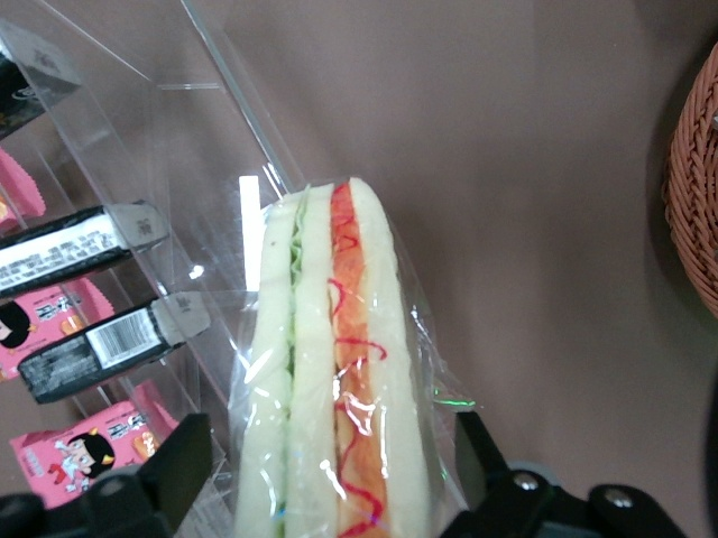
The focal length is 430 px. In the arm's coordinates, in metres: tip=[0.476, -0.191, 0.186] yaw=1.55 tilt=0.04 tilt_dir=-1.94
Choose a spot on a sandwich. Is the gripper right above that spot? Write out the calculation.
Sandwich: at (332, 458)
Going straight down, the gripper lands at: (336, 418)
Gap right in the image: about 0.004 m
Gap up in the image: about 0.008 m (as if seen from straight overhead; perspective puts the point's pixel below the landing spot)
Image right, in the arm's axes = (cos(yaw), sin(yaw)) = (cos(1.55), sin(1.55)) = (0.021, 1.000)
Image up, in the arm's axes = (-sin(yaw), cos(yaw)) = (-1.000, 0.021)
Move = gap right * image right + gap up * image up = 0.004 * (0.021, 1.000) + 0.008 * (-1.000, 0.021) = (-0.008, 0.004) m
Goal = tip + move = (0.476, -0.191) + (-0.008, 0.004) = (0.468, -0.187) m
Length of the move = sqrt((-0.008)^2 + 0.004^2) = 0.009 m
Lined up (within 0.02 m)? 0.009 < 0.02, so yes
